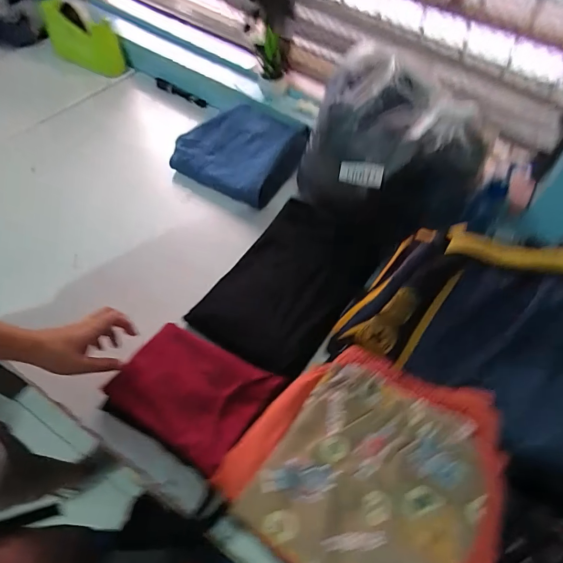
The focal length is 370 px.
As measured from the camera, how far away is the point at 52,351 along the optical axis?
1.379 ft

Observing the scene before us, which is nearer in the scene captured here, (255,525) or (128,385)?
(255,525)

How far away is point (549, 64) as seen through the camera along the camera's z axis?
77.9cm

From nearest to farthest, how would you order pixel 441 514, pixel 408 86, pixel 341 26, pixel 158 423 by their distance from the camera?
1. pixel 441 514
2. pixel 158 423
3. pixel 408 86
4. pixel 341 26

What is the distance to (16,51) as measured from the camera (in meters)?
1.013

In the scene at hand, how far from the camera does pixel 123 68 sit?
977 millimetres

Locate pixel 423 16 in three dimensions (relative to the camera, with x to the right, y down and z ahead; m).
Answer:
(0.285, -0.517, 0.814)

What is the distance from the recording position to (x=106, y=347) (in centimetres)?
49.7

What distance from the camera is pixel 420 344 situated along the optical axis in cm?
40.3

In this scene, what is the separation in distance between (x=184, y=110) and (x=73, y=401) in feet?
2.412

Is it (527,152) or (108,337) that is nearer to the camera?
(108,337)

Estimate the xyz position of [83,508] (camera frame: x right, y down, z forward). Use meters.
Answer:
(-0.530, 0.614, 0.927)

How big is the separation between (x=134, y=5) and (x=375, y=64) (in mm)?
771

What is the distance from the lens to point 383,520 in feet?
0.931

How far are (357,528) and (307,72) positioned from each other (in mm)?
902

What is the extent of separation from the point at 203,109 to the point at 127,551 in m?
0.921

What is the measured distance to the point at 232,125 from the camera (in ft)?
2.667

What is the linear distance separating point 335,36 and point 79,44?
0.598 m

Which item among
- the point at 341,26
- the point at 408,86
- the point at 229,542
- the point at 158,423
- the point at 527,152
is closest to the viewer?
the point at 229,542

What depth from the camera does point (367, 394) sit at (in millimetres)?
328

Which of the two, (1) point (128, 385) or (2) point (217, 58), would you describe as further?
(2) point (217, 58)

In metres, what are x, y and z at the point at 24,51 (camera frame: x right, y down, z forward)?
(-0.639, -0.557, 1.014)

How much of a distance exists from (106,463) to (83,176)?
30.65 inches
